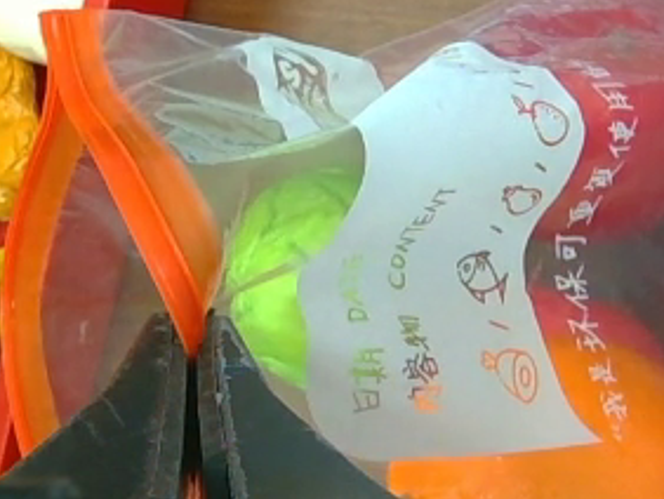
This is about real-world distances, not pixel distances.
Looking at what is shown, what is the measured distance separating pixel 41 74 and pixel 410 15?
7.24 inches

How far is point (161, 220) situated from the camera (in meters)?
0.13

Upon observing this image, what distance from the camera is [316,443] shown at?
0.310 ft

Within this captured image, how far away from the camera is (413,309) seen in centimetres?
17.7

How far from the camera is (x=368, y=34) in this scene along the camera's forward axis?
0.38 meters

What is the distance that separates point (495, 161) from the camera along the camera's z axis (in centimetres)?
20.0

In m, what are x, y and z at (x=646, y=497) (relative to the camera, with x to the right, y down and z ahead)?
(0.059, 0.047, 0.186)

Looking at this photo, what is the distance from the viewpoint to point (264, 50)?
0.18 m

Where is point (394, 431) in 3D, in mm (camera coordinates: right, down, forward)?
(10, 32, 164)

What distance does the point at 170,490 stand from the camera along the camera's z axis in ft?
0.27

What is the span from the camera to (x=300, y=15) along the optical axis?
1.299 ft

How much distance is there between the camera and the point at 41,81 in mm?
438

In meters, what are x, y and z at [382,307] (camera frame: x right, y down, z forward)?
(0.009, 0.010, 0.173)
